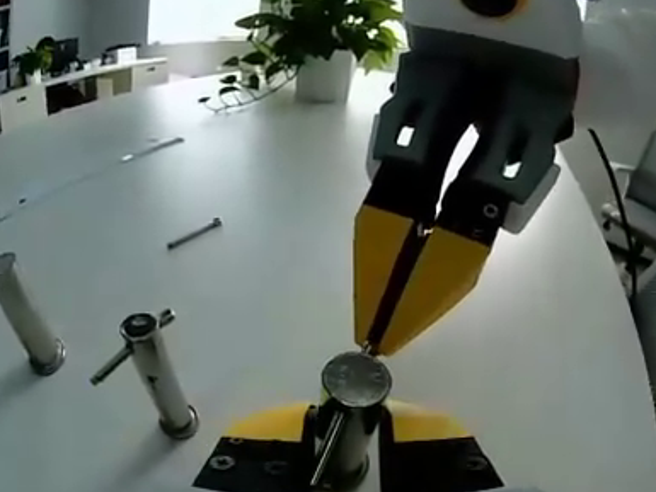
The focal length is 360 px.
Operator: What is the distance between the camera and the point at <103, 102> in mm? No need to be exact.
Robot: 773 mm
Operator: What is the distance between the camera and the point at <547, 234> in mm? No need to be exact.
Robot: 328 mm
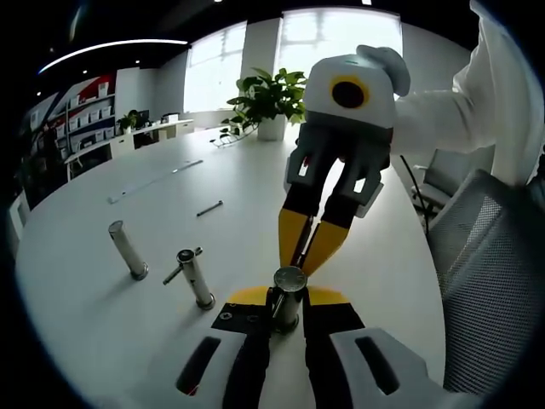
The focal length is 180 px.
Operator: What is the distance between the camera and the point at <261, 133> in mm? No need to be exact.
Robot: 776 mm
Operator: What is the distance between the camera and the point at <362, 141> in mm? No need to be exact.
Robot: 136 mm
